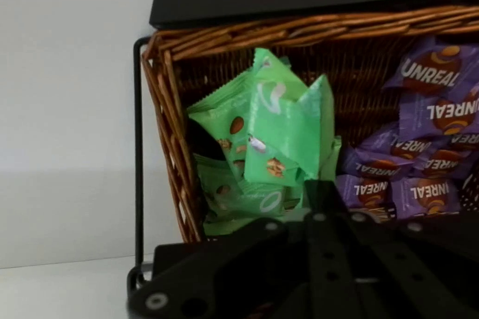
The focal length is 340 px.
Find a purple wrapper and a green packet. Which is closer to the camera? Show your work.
Purple wrapper: pixel (424, 196), depth ≈ 35.6 cm
Green packet: pixel (253, 202), depth ≈ 32.0 cm
Depths: 32.0 < 35.6
Closer: green packet
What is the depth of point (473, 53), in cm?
23.6
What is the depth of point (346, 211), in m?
0.135
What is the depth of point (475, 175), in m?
0.353
